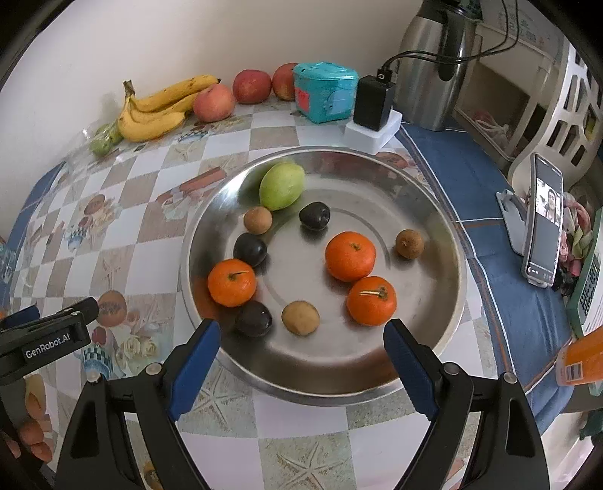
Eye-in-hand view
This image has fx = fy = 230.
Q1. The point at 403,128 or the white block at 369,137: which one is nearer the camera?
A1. the white block at 369,137

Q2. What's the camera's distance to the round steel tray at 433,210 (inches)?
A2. approx. 7.4 inches

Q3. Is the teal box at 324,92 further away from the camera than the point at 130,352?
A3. yes

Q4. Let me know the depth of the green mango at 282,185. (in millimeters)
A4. approx. 199 millimeters

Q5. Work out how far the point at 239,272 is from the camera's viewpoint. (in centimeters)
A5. approx. 16.2 centimeters

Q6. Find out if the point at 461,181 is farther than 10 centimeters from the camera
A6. yes

